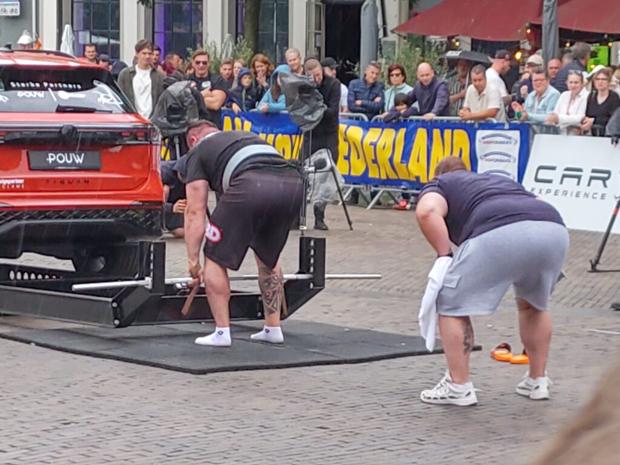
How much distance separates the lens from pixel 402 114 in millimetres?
16625

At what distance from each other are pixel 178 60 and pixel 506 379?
17.2 m

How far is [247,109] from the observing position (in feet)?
63.1

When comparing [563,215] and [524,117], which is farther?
[524,117]

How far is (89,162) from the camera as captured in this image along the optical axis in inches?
361

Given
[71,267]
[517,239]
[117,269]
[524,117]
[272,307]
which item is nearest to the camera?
[517,239]

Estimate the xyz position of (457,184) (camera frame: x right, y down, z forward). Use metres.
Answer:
(0.76, -0.25, 6.45)

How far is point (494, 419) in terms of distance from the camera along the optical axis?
6.11m

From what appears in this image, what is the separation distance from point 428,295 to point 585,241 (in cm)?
827

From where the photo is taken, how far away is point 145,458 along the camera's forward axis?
17.0 ft

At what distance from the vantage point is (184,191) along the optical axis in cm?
1390

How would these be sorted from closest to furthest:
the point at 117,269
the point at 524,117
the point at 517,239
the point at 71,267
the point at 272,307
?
the point at 517,239
the point at 272,307
the point at 117,269
the point at 71,267
the point at 524,117

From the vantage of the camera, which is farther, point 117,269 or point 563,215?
point 563,215

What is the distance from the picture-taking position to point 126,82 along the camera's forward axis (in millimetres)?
16547

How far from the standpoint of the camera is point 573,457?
1095 millimetres

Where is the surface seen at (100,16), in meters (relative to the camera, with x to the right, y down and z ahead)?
(-6.25, -6.45, 37.34)

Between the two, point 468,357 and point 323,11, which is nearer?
point 468,357

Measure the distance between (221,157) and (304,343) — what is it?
1341 millimetres

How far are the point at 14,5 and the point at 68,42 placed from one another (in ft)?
46.6

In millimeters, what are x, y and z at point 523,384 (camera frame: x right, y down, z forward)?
(1133, 808, 6652)

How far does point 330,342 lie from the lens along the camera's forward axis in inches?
323

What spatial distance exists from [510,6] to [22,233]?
61.1 ft

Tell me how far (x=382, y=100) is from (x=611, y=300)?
24.7ft
